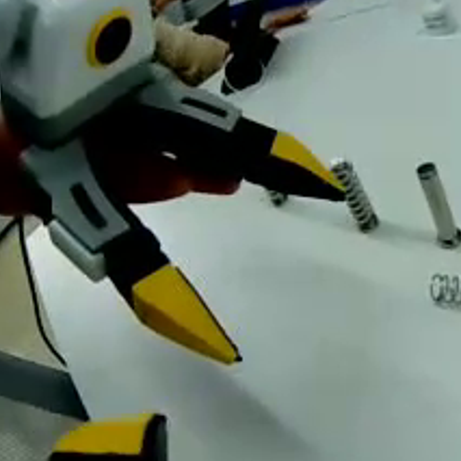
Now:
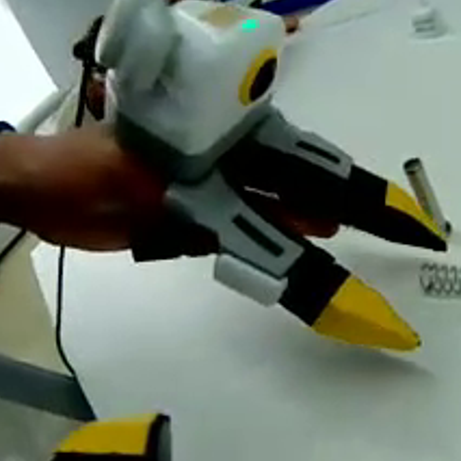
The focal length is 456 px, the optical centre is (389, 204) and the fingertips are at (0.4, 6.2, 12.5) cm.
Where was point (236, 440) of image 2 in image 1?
[234, 443]
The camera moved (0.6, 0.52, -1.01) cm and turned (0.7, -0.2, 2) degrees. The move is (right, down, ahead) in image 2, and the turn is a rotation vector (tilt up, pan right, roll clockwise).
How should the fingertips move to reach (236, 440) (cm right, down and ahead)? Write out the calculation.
In image 1: (234, 443)
Lens distortion: too large to triangulate
Depth by eye ≈ 22.7 cm
Right of the camera ≈ -8.8 cm
Down from the camera ≈ 13.6 cm
From the fingertips = (right, down, depth) - fingertips = (-8.8, 13.6, 22.7) - (0.4, 6.2, 12.5) = (-9.2, 7.4, 10.2) cm
Between the fingers? no
